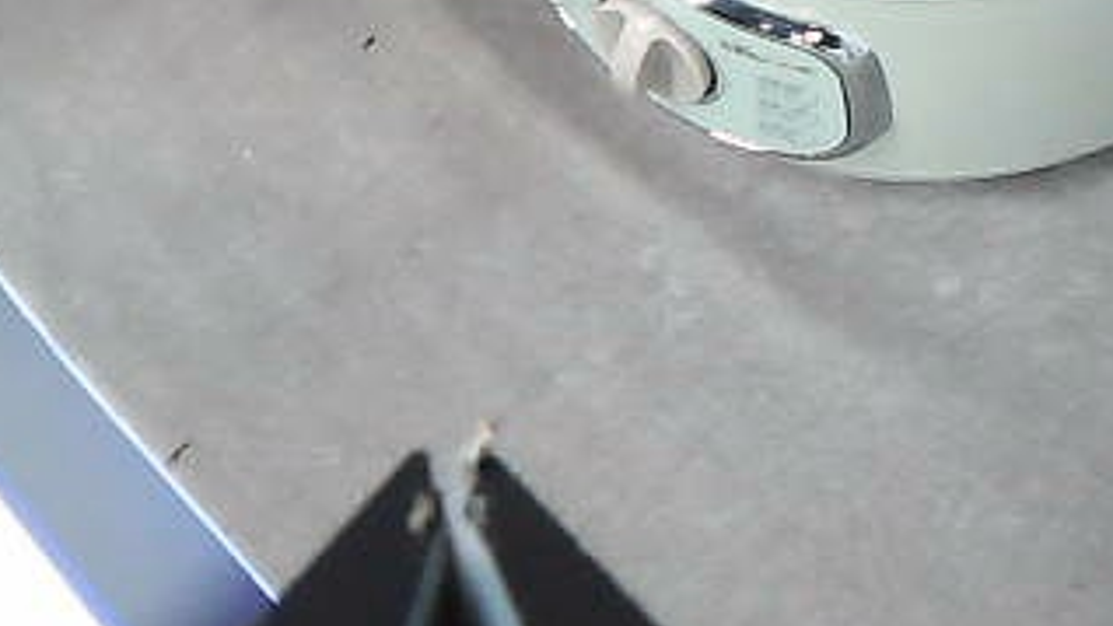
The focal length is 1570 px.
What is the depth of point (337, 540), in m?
0.111
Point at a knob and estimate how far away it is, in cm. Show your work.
Position in the image: (652, 54)
Endpoints: (595, 26), (711, 84)
Size in the image = sqrt((711 - 595)^2 + (84 - 26)^2) = 130 px
True size ≈ 3.7 cm
Depth = focal length * true size / size in the image = 1570 * 3.7 / 130 = 44.7 cm
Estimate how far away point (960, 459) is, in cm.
46.2
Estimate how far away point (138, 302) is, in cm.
54.3
